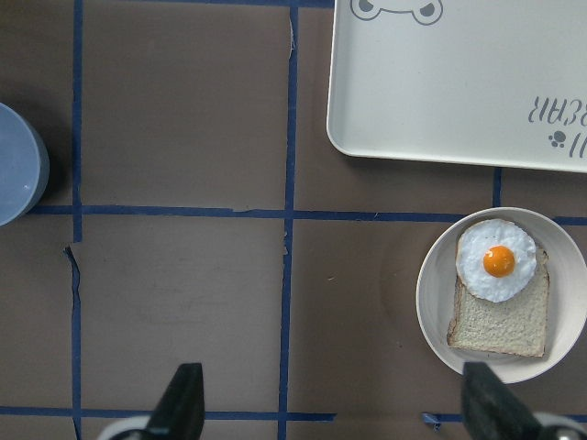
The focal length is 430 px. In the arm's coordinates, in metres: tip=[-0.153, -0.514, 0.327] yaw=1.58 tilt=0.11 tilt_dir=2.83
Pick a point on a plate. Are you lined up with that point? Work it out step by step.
Plate: pixel (567, 270)
Where the gripper would land: (299, 269)
Gap right in the image ≈ 0.301 m
Gap up in the image ≈ -0.007 m
Image right, in the arm's axes = (cos(yaw), sin(yaw)) = (cos(1.58), sin(1.58)) = (-0.009, 1.000)
Image up, in the arm's axes = (-sin(yaw), cos(yaw)) = (-1.000, -0.009)
Move = gap right · image right + gap up · image up = 0.301 · (-0.009, 1.000) + (-0.007) · (-1.000, -0.009) = (0.004, 0.301) m
New position = tip + move = (-0.153, -0.514) + (0.004, 0.301) = (-0.149, -0.213) m
Length of the move = √(0.004² + 0.301²) = 0.301 m
Lined up (within 0.02 m)? 0.301 ≥ 0.02, so no
